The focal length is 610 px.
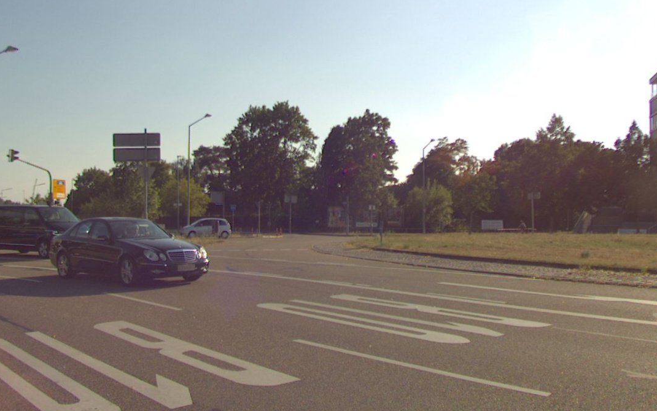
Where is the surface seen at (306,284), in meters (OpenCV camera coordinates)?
(-0.49, 1.66, 13.33)

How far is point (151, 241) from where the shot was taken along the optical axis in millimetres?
13939

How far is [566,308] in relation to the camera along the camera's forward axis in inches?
383

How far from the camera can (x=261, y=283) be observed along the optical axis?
13.5 m

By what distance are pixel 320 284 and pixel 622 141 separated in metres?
66.9

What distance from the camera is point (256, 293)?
38.1 ft

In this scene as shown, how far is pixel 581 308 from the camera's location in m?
9.65

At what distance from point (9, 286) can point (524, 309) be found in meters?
10.6

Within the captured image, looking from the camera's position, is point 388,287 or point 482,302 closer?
point 482,302

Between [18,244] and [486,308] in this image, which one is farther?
[18,244]

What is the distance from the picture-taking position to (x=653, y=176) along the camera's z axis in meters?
67.7

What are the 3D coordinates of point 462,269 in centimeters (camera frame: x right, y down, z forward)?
(345, 160, 1623)

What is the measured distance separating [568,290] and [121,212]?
50206 millimetres

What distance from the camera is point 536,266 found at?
16.4 meters

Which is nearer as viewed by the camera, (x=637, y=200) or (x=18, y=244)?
(x=18, y=244)

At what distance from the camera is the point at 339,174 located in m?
79.8

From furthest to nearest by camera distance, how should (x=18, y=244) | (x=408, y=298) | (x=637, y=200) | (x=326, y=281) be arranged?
(x=637, y=200) > (x=18, y=244) > (x=326, y=281) > (x=408, y=298)

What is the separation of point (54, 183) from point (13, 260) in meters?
26.9

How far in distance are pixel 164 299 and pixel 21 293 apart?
335cm

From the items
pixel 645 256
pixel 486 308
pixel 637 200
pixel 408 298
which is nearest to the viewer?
pixel 486 308

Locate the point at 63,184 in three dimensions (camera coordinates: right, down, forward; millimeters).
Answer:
(-21476, -1653, 48135)

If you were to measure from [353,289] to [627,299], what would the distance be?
4799 millimetres

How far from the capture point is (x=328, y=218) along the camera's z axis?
8010cm
